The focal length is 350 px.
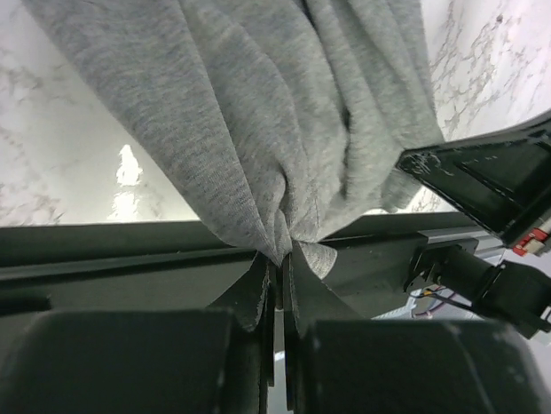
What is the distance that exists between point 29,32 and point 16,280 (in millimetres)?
125

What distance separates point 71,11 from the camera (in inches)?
4.79

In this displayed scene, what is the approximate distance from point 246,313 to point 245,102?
0.337 ft

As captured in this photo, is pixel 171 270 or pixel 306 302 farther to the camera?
pixel 171 270

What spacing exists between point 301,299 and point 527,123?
214 millimetres

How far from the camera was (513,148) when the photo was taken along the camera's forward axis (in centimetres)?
20.2

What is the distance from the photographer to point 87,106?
174mm

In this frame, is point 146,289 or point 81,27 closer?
point 81,27

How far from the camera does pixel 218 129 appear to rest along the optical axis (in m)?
0.13

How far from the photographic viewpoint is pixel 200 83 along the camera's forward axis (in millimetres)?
132

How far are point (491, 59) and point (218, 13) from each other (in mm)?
364

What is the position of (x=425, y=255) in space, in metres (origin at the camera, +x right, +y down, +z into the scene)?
(0.203, 0.065, 0.463)

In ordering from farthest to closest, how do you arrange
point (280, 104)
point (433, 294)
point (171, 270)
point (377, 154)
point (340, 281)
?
point (433, 294), point (340, 281), point (171, 270), point (377, 154), point (280, 104)

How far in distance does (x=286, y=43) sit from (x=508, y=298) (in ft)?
1.39

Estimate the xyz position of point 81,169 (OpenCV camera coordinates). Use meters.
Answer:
(-0.102, -0.020, 0.184)

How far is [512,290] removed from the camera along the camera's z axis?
1.388 ft

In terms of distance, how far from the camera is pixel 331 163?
20.3 cm

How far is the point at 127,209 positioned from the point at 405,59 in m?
0.18

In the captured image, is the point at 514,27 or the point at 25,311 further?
the point at 514,27

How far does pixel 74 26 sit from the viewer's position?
12.1 cm

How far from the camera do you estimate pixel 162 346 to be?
3.2 centimetres

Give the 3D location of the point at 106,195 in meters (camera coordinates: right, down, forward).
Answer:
(-0.095, -0.006, 0.198)

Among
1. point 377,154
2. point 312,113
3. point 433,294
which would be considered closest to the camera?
point 312,113
